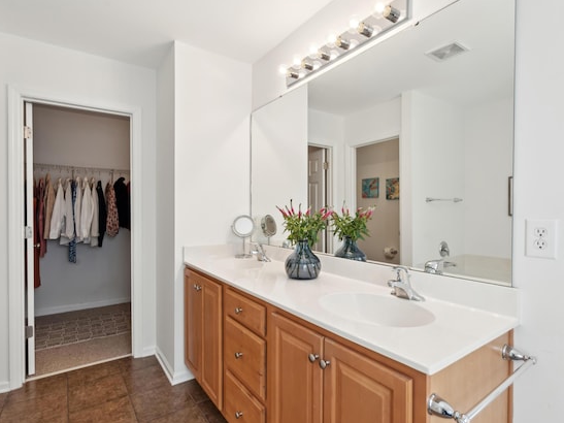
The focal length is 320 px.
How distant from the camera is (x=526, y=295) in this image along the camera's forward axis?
1064mm

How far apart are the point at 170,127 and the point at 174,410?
6.14 ft

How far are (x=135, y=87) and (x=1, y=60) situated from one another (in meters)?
0.84

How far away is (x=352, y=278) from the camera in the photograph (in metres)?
1.69

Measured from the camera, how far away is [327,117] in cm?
192

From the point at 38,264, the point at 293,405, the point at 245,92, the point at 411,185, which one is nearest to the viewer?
the point at 293,405

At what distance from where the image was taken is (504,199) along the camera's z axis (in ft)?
3.72

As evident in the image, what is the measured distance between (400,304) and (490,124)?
77 centimetres

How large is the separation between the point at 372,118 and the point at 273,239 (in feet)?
3.80

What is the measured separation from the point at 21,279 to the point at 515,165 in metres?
2.92

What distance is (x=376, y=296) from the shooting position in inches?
53.9

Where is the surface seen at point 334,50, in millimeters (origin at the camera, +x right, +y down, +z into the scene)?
(301, -923, 1802)

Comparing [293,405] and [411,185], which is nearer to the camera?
[293,405]

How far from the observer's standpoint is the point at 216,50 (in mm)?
2362

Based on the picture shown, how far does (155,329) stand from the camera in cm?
271

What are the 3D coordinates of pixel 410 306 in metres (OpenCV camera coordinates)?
(0.51, 0.37, 1.24)

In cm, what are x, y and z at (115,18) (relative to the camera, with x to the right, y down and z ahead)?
(-104, -121, 198)

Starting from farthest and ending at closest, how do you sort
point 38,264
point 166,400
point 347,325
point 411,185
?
point 38,264 > point 166,400 > point 411,185 > point 347,325

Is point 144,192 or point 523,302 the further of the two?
point 144,192

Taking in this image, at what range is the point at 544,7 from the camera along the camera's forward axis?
1018mm

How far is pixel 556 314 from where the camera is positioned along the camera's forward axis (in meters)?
1.00

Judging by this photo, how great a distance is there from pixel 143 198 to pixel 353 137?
71.4 inches

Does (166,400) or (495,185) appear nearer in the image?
(495,185)
